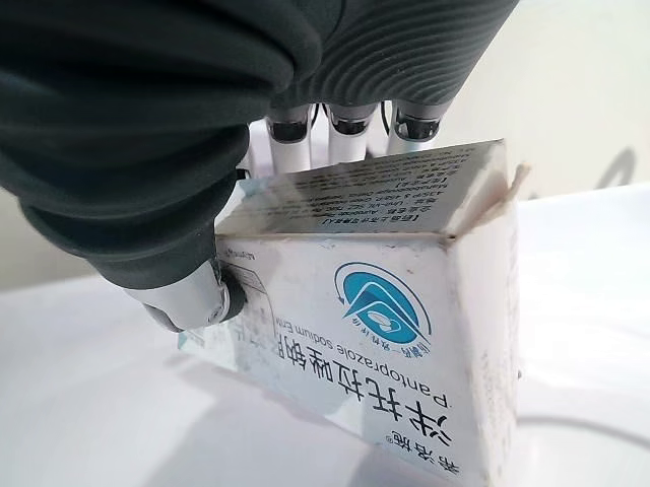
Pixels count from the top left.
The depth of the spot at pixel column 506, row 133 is 40.5 centimeters.
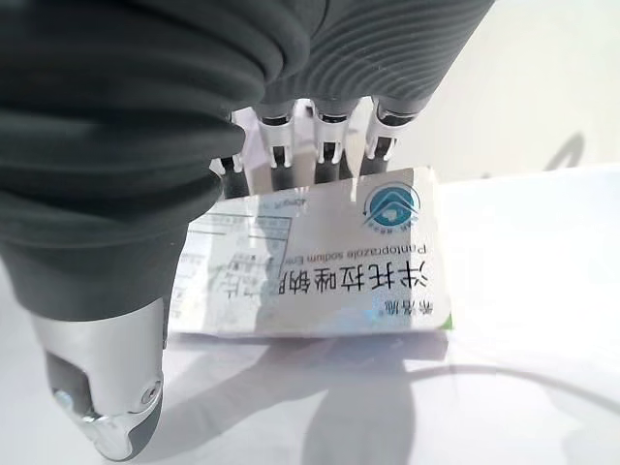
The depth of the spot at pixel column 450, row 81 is 40.1 centimeters.
